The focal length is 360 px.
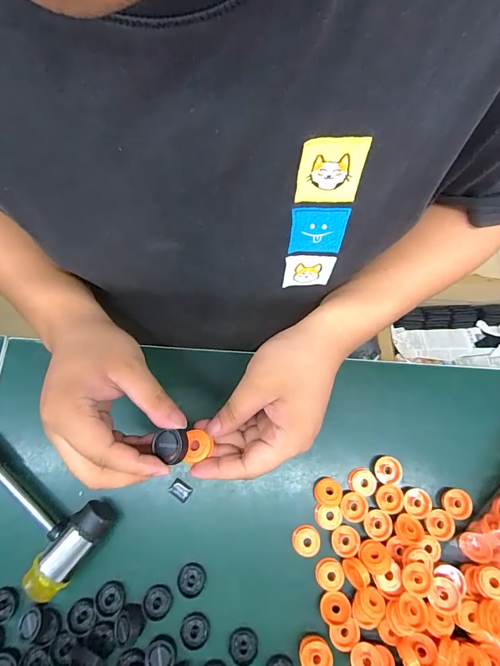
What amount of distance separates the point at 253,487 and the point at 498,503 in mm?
227

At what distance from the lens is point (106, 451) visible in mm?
221

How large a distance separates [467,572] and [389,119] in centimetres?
36.8

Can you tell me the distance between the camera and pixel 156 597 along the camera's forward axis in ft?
1.049

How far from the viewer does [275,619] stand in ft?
1.056

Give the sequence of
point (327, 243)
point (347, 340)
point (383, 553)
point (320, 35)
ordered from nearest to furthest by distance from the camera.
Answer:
point (320, 35)
point (327, 243)
point (347, 340)
point (383, 553)

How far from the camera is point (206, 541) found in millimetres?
338

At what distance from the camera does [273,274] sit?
27.3 cm

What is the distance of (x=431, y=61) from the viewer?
16.1 centimetres

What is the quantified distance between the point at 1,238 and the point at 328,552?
402 millimetres

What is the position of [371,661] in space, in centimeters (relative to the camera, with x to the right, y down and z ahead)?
(10.1, 27.4, 29.8)

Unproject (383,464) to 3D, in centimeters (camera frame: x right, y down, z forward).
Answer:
(13.0, 12.9, 35.0)

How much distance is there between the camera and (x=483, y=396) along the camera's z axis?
1.242 feet

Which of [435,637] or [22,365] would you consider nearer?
[435,637]

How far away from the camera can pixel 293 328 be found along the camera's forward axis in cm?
27.0

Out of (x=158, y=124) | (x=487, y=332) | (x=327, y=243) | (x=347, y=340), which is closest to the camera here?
(x=158, y=124)

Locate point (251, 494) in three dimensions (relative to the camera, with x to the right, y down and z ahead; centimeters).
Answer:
(0.1, 15.7, 34.9)

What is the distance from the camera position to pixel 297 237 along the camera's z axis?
236 millimetres

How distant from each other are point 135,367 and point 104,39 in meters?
0.179

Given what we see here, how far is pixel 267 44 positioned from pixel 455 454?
1.241ft

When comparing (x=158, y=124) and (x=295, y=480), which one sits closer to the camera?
(x=158, y=124)

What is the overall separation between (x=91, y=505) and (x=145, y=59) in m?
0.332

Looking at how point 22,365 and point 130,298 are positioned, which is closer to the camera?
point 130,298
